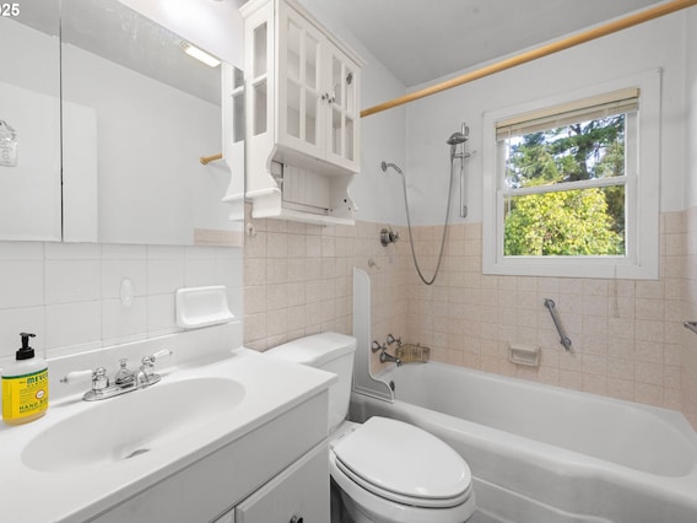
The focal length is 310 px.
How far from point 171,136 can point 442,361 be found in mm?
2048

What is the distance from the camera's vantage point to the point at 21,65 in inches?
30.4

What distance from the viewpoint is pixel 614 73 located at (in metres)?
1.66

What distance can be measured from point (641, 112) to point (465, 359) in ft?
5.57

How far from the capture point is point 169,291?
1034 mm

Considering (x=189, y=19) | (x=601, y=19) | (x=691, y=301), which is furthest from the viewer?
(x=601, y=19)

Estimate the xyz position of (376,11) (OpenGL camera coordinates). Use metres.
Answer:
(0.15, 1.29, -1.61)

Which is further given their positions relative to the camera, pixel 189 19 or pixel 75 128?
pixel 189 19

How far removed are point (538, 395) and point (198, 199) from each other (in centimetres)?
205

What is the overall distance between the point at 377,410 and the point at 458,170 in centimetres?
162

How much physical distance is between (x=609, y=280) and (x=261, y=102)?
196cm

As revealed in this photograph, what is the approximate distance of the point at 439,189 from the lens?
222cm

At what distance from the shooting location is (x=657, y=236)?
61.9 inches

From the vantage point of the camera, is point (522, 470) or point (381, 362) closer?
point (522, 470)

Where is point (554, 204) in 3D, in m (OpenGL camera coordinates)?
(1.27, 0.35, -1.89)

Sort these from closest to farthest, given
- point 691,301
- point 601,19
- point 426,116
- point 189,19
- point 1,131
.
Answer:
point 1,131
point 189,19
point 691,301
point 601,19
point 426,116

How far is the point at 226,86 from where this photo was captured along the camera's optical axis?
3.92 feet

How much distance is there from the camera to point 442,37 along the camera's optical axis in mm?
1779

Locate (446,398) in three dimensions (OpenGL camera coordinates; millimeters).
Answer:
(658, -917, -2082)

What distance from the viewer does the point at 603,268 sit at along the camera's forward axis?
1691 millimetres

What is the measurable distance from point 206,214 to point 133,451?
729 mm

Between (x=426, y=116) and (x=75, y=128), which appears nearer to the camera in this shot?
(x=75, y=128)

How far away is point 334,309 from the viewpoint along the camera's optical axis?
170cm
